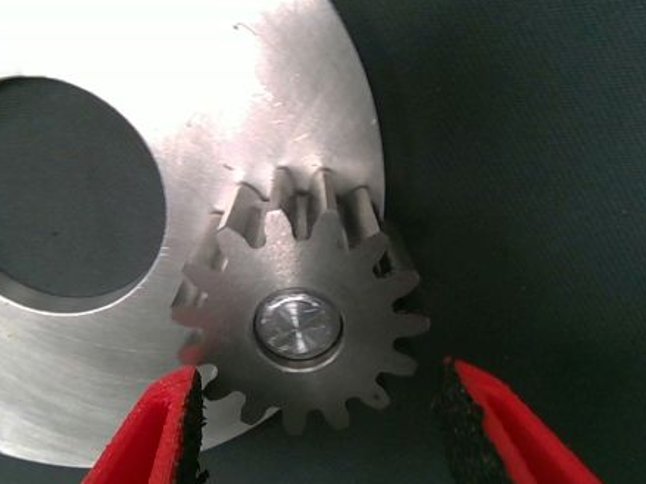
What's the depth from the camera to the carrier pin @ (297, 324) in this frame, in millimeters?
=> Looks like 92 mm.
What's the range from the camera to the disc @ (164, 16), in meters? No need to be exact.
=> Roughly 0.10 m.
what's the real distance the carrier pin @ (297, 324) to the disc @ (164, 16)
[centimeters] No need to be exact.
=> Somewhere around 6 cm.
